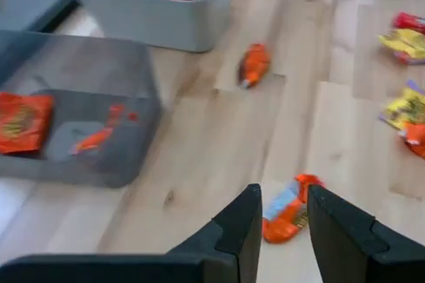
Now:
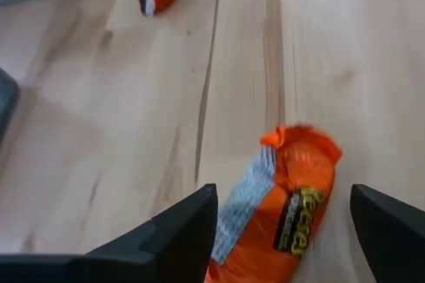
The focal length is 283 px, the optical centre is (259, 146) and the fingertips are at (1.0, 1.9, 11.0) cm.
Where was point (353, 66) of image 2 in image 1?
[342, 152]
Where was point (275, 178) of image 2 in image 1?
[298, 195]
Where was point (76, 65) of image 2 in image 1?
[195, 104]
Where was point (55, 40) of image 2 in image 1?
[183, 83]
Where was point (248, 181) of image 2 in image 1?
[286, 193]
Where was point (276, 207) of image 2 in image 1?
[297, 206]
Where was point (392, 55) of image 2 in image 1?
[361, 152]
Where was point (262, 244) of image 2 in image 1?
[287, 219]
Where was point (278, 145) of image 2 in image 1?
[302, 181]
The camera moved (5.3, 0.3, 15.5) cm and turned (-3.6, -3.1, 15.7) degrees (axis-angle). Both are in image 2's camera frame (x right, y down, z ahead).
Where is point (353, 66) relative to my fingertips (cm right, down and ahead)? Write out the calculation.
In image 1: (342, 152)
Lens distortion: small
Without the rotation = (342, 152) rotated by (3.6, 3.1, -15.7) degrees = (355, 109)
Disparity in y = 109 - 66 = 43 px
Pixels from centre = 109 - 146 = -37 px
Depth = (focal length * move down - pixels from centre * move ahead) / disparity = (283 * 0.3 - (-37) * 15.5) / 43 = (84.9 - (-573.5)) / 43 = 658.4 / 43 = 15.3 cm
Right of the camera = (x - centre x) * depth / focal length = (353 - 259) * 15.3 / 283 = 5.1 cm
Down from the camera = (y - centre y) * depth / focal length = (66 - 146) * 15.3 / 283 = -4.3 cm
From the fingertips = (right, down, depth) - fingertips = (5.1, -4.3, 15.3) - (1.0, 1.9, 11.0) = (4.1, -6.2, 4.3) cm
Between the fingers? no
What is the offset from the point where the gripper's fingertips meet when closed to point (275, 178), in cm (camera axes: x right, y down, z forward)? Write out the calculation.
In image 1: (298, 195)
Lens distortion: small
Without the rotation = (298, 195) rotated by (3.6, 3.1, -15.7) degrees = (323, 163)
Disparity in x = 323 - 275 = 48 px
Pixels from centre = 323 - 259 = 64 px
Depth = (focal length * move right - pixels from centre * move ahead) / disparity = (283 * 5.3 - 64 * 15.5) / 48 = (1499.9 - 992) / 48 = 507.9 / 48 = 10.6 cm
Right of the camera = (x - centre x) * depth / focal length = (275 - 259) * 10.6 / 283 = 0.6 cm
Down from the camera = (y - centre y) * depth / focal length = (178 - 146) * 10.6 / 283 = 1.2 cm
From the fingertips = (right, down, depth) - fingertips = (0.6, 1.2, 10.6) - (1.0, 1.9, 11.0) = (-0.4, -0.7, -0.4) cm
Between the fingers? yes
